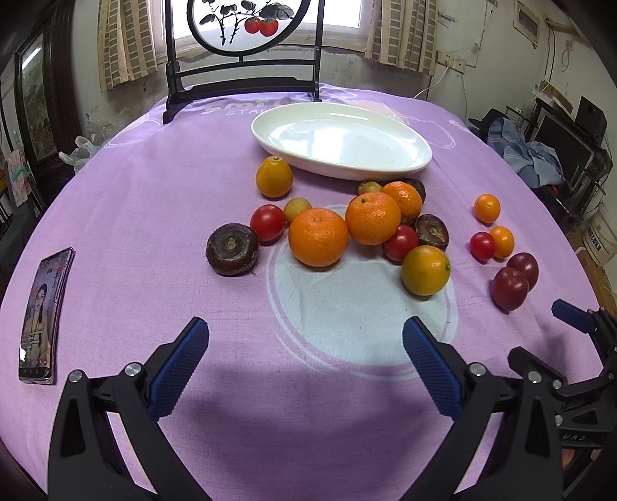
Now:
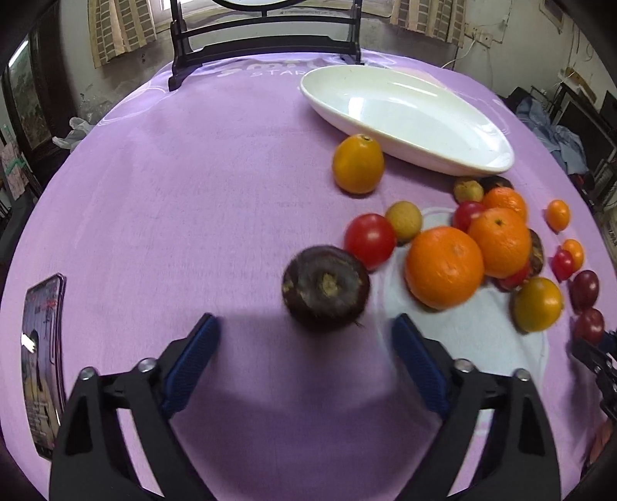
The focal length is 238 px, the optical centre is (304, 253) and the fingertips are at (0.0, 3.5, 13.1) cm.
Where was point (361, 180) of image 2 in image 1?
[273, 187]
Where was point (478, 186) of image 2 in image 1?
[376, 185]
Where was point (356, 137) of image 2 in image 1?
[269, 158]
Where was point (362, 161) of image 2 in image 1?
[271, 174]
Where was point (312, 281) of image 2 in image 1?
[222, 241]
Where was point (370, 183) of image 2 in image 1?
[281, 189]
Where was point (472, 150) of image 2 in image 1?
[391, 160]
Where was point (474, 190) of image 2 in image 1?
[370, 188]
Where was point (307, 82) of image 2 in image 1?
[260, 121]
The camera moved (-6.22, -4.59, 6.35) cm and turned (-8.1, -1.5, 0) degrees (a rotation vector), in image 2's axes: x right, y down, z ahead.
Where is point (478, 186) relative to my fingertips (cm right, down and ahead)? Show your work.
In image 1: (376, 185)
Lens distortion: too large to triangulate
Depth by eye ≈ 14.8 cm
Right of the camera ≈ 14.0 cm
Down from the camera ≈ -5.4 cm
Offset = (right, down, depth) − fingertips = (14.0, -5.4, 14.8) − (0.0, 3.5, 13.1) = (14.0, -8.9, 1.7) cm
Between the fingers? no
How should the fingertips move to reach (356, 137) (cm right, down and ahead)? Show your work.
In image 1: (269, 158)
Lens distortion: too large to triangulate
Depth by eye ≈ 13.7 cm
Right of the camera ≈ 3.3 cm
Down from the camera ≈ -7.5 cm
Offset = (right, down, depth) − fingertips = (3.3, -7.5, 13.7) − (0.0, 3.5, 13.1) = (3.3, -11.0, 0.6) cm
Between the fingers? no
